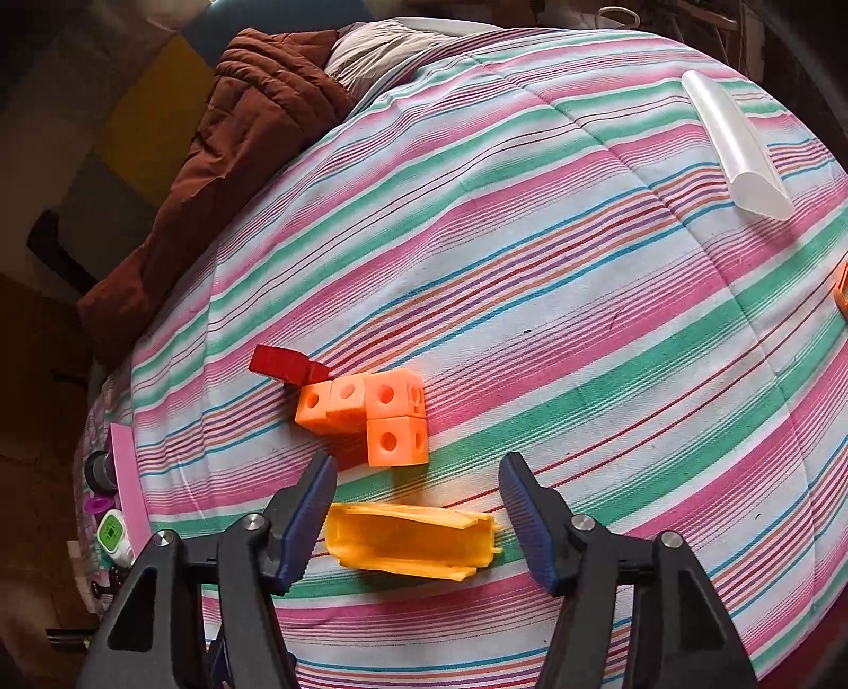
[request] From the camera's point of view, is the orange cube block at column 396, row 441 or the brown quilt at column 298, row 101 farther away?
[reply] brown quilt
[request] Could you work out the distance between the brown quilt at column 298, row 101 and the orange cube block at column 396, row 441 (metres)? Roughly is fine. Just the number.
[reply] 0.36
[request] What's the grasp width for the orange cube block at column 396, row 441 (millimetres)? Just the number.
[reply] 25
